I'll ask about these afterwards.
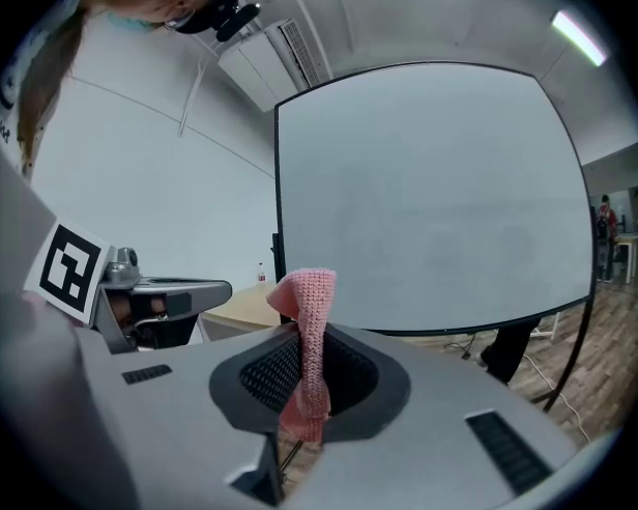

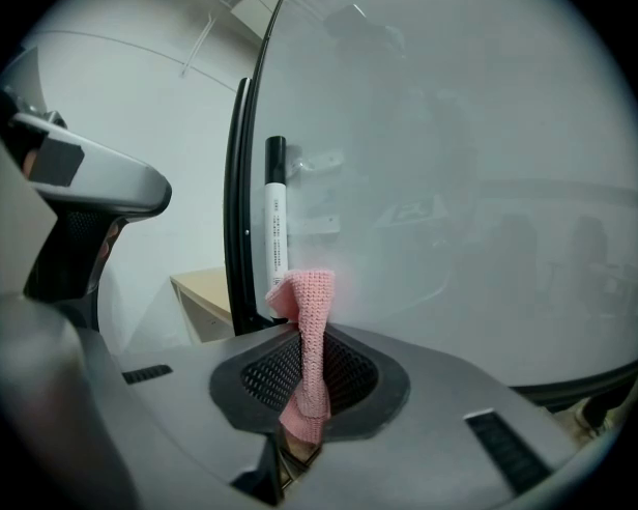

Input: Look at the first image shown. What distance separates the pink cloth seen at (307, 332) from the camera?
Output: approximately 9.3 cm
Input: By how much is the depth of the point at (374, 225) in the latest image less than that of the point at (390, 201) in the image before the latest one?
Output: 30.3 cm
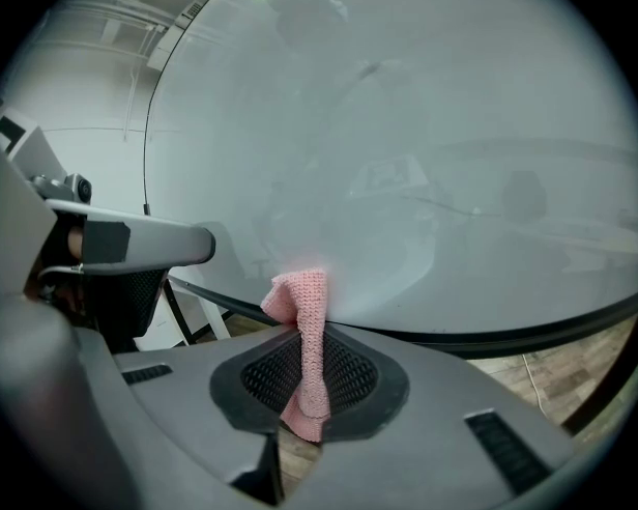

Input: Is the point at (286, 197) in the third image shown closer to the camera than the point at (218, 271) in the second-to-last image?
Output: yes
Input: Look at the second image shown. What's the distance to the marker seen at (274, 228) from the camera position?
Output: approximately 10.7 cm
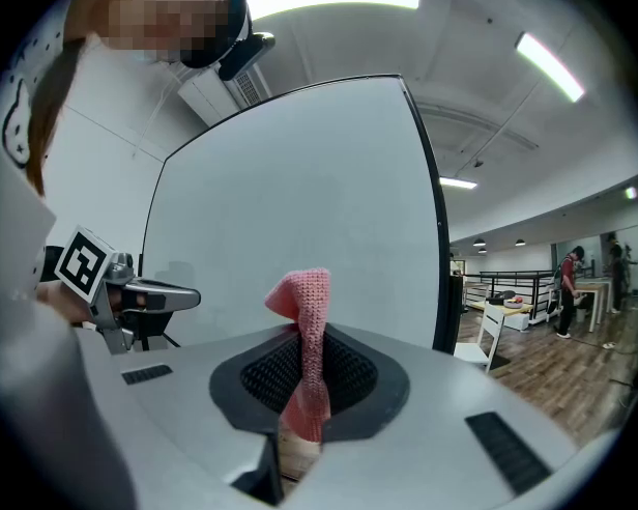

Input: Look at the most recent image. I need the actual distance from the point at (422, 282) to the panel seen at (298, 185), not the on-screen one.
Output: approximately 31.4 cm
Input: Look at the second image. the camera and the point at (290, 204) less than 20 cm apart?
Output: yes
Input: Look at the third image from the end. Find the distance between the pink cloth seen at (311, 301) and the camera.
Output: approximately 9.6 cm
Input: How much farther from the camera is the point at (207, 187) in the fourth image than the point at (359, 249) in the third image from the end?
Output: 33.6 cm
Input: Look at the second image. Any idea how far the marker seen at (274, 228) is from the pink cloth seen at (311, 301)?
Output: approximately 5.5 cm
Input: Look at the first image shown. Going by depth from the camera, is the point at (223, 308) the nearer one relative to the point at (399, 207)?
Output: no
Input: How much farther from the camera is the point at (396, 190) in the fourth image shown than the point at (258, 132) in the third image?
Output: 17.1 cm
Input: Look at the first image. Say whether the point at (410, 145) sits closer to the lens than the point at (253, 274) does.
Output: yes
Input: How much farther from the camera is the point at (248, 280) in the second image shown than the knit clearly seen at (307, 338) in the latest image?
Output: 6.7 cm
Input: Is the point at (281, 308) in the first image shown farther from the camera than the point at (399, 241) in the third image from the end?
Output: yes
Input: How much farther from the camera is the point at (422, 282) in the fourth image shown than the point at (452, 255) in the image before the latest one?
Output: 18.3 cm
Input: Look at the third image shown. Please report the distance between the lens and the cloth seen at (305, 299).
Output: approximately 9.7 cm
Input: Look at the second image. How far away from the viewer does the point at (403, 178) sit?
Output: approximately 6.9 cm
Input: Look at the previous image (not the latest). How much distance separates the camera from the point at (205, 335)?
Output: approximately 131.8 cm
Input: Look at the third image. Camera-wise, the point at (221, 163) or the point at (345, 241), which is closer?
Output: the point at (345, 241)
